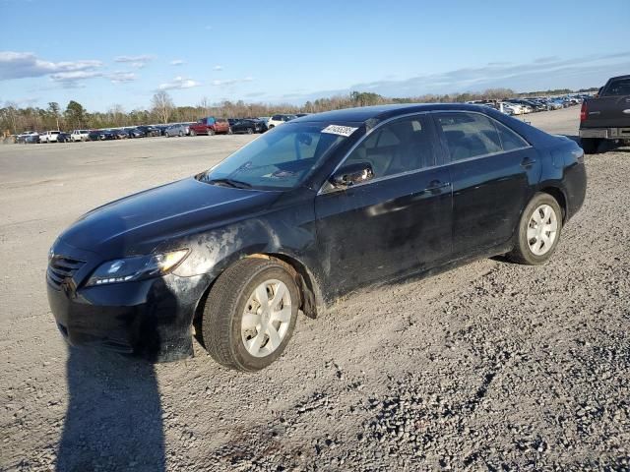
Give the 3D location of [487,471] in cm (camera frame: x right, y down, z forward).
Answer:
(80, 109, 228)

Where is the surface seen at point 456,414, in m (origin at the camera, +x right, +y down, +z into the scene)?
(0.77, 0.98, 2.71)

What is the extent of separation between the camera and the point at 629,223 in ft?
20.2

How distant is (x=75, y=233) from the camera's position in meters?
3.45

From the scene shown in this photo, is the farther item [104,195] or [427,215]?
[104,195]

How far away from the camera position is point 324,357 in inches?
135

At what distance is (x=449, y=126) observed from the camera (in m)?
4.35

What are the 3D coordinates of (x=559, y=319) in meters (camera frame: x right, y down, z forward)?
(1.86, 0.63, 3.76)

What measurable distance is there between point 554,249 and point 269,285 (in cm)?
329

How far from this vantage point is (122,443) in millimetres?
2627

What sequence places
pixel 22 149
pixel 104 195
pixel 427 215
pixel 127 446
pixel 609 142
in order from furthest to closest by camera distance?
pixel 22 149, pixel 609 142, pixel 104 195, pixel 427 215, pixel 127 446

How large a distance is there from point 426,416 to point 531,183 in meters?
2.86

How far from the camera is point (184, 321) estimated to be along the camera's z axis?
3.01 meters

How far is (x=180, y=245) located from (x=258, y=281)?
21.3 inches

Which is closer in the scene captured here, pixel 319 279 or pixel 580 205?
pixel 319 279

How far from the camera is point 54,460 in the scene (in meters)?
2.52

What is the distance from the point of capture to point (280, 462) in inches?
95.8

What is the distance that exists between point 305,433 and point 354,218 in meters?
1.55

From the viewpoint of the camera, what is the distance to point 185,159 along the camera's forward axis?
1908 cm

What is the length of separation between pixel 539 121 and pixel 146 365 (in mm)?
32756

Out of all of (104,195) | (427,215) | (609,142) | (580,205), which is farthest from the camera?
(609,142)

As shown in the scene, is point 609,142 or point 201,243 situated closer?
point 201,243

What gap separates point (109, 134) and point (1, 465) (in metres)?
65.0
